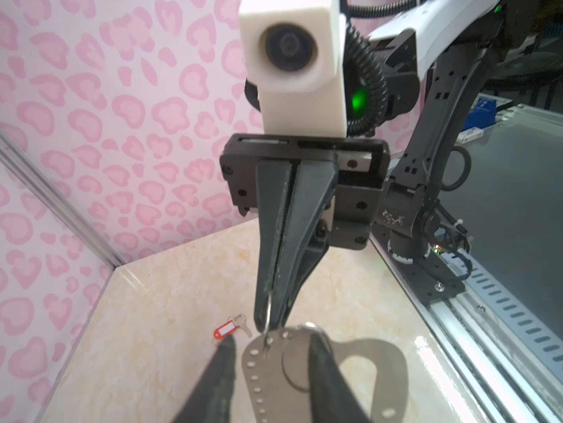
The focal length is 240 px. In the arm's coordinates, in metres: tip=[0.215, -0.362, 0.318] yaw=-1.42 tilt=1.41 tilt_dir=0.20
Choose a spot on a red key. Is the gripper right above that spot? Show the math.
Red key: pixel (227, 329)
Spot straight below the gripper: below the picture
Offset right in the picture ≈ -0.177 m
Offset up in the picture ≈ 0.194 m
Picture right, in the arm's axes = (cos(yaw), sin(yaw)) = (cos(-1.42), sin(-1.42)) = (0.150, -0.989)
Picture up, in the arm's axes = (-sin(yaw), cos(yaw)) = (0.989, 0.150)
Move = offset right * picture right + offset up * picture up = -0.177 * (0.150, -0.989) + 0.194 * (0.989, 0.150) = (0.165, 0.204) m
New position = tip + move = (0.215, -0.362) + (0.165, 0.204) = (0.380, -0.158) m
Length of the move = sqrt(0.165^2 + 0.204^2) = 0.262 m
Lined up (within 0.02 m)? 0.262 >= 0.02, so no
